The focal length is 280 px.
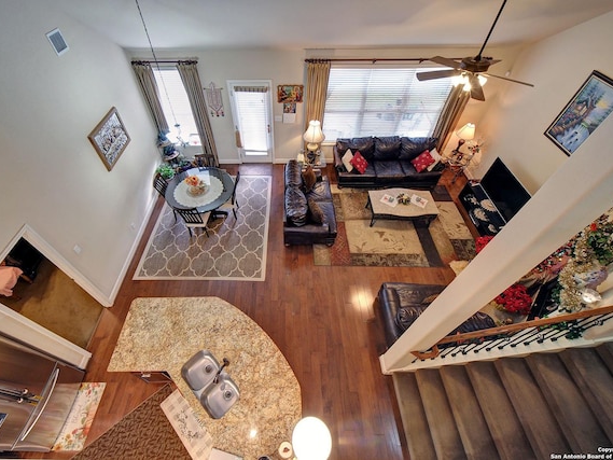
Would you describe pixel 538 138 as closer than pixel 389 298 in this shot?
No

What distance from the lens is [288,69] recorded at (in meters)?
5.60

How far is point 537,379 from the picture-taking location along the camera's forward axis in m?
2.80

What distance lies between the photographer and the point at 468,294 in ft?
6.76

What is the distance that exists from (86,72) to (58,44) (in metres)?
0.51

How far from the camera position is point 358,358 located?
12.9 feet

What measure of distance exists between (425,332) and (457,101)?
18.5ft

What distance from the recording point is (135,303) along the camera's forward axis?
2.87 metres

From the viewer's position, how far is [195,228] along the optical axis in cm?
542

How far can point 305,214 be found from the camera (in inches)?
187

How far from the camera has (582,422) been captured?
249 centimetres

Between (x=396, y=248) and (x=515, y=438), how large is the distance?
3149 mm

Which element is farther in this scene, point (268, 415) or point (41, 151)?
point (41, 151)

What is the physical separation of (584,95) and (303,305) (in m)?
5.38

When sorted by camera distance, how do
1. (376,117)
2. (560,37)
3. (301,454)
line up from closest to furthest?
(301,454) < (560,37) < (376,117)

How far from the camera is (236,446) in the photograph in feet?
7.32

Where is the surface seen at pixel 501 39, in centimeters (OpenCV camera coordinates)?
(354, -347, 513)

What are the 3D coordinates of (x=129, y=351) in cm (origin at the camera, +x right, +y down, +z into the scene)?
(-168, 115, 255)

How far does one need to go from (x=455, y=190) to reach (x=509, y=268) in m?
5.42

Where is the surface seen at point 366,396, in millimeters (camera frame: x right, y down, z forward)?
(781, 2183, 3623)

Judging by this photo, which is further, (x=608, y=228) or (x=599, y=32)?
(x=599, y=32)

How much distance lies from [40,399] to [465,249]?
6.58 m

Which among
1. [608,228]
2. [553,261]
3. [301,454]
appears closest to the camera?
[301,454]
